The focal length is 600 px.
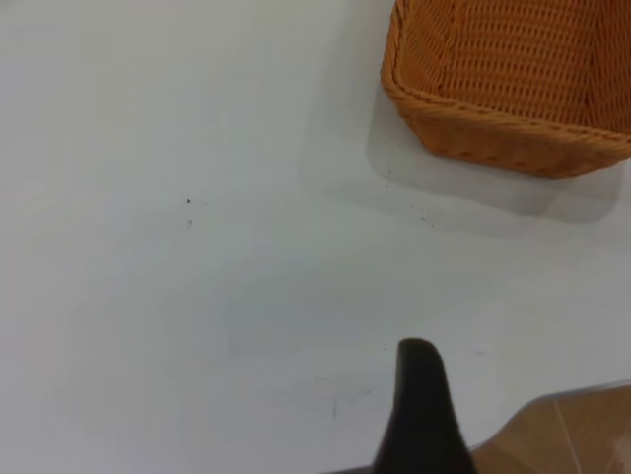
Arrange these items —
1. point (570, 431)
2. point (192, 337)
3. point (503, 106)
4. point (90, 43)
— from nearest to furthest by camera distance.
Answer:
point (570, 431)
point (192, 337)
point (503, 106)
point (90, 43)

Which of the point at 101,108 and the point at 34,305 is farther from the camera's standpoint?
the point at 101,108

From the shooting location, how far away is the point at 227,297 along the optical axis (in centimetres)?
45.7

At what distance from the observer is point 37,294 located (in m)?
0.469

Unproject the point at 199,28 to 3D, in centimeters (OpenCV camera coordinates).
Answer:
(-11.6, -20.5, 57.7)

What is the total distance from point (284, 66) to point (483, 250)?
0.246m

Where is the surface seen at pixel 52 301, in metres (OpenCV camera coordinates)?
(-0.206, 0.044, 0.466)

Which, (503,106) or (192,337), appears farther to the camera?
(503,106)

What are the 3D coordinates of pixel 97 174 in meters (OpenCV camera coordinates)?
(-0.190, -0.059, 0.513)

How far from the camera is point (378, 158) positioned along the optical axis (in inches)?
19.78

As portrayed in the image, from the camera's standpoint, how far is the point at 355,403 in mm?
416

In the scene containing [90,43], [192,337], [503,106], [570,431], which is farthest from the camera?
[90,43]

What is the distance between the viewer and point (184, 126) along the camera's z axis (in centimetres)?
52.7

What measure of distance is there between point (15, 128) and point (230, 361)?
295 mm

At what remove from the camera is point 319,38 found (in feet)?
1.848

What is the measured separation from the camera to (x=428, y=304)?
445 millimetres

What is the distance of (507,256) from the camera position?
0.458 m

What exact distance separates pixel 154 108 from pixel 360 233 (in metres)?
0.221

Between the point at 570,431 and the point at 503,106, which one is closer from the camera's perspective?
the point at 570,431

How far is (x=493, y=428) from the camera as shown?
1.334 ft

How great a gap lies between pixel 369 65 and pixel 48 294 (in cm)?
33.1

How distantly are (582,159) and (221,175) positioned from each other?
0.276 m

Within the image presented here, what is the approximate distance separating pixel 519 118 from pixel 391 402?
337 mm
